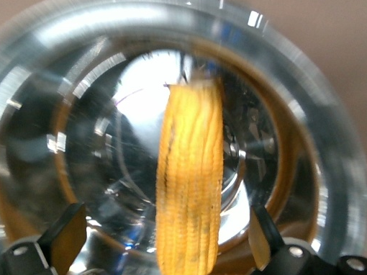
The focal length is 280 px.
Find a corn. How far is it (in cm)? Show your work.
Location: (191, 181)
Opposite edges: (156, 177), (222, 181)
Apparent size = sqrt((222 - 156)**2 + (181 - 177)**2) = 66 px
Real size ~ 4.4 cm
Distance from the camera = focal length * real size / apparent size = 280 * 4.4 / 66 = 18.7 cm
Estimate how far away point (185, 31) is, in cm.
15.0
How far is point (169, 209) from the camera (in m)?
0.185
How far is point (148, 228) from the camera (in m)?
0.258
